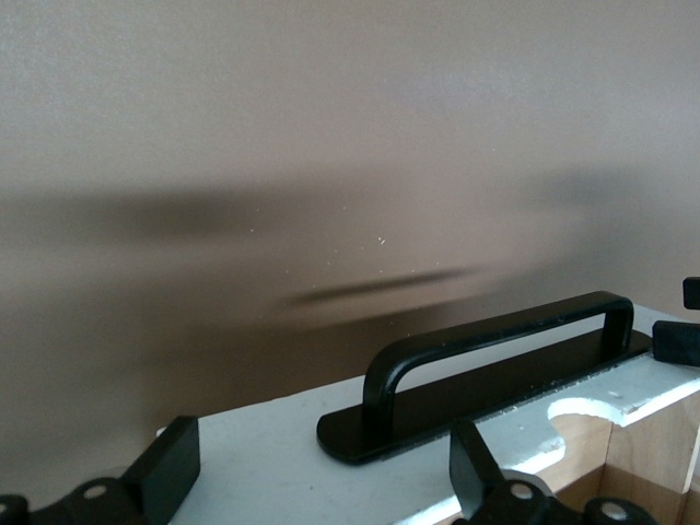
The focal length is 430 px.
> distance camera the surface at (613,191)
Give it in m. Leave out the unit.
0.462
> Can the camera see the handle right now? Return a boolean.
True
